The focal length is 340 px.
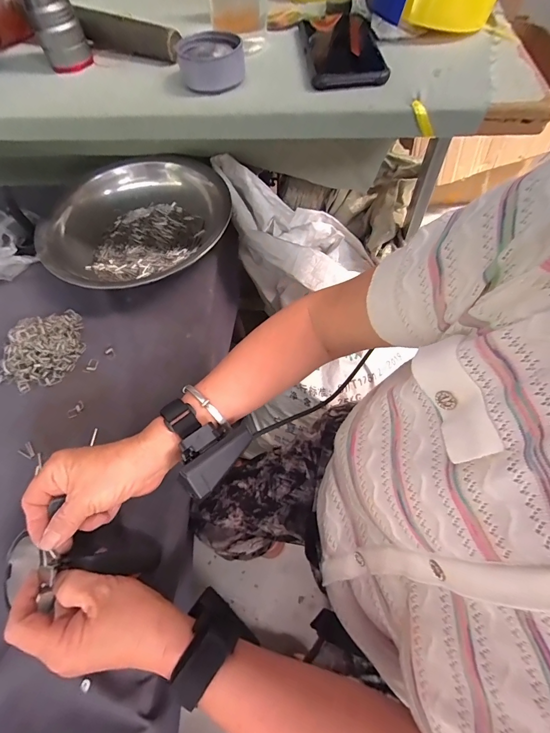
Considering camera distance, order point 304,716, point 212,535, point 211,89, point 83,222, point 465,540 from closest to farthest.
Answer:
1. point 465,540
2. point 304,716
3. point 211,89
4. point 212,535
5. point 83,222

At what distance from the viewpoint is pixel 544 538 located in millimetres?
156

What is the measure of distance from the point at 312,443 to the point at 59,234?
1.462ft

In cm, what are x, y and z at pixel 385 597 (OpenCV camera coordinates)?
(8.9, 18.5, 27.6)

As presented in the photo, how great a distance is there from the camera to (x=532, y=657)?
0.547 ft

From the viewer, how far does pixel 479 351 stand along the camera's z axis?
18.7 cm

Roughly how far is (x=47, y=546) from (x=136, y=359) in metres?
0.214

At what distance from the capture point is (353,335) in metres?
0.336

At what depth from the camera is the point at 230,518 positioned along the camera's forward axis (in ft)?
1.314

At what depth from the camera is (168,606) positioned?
0.901 ft

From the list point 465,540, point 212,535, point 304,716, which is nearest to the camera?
point 465,540

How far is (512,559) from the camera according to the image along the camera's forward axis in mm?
169

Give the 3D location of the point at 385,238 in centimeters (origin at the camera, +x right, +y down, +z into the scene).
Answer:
(20.7, -23.9, 64.3)

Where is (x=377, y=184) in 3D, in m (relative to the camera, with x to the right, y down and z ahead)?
(0.203, -0.358, 0.677)

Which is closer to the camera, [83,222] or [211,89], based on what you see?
[211,89]

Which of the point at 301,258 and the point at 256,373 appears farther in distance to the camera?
the point at 301,258

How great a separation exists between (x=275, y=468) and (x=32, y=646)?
270 millimetres

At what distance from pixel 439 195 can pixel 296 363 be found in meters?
1.100

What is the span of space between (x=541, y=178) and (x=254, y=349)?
238 millimetres

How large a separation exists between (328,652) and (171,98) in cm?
64.7

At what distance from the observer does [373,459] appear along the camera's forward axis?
263 mm

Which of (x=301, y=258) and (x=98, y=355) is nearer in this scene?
(x=98, y=355)

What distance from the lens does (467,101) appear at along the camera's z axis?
1.065 feet
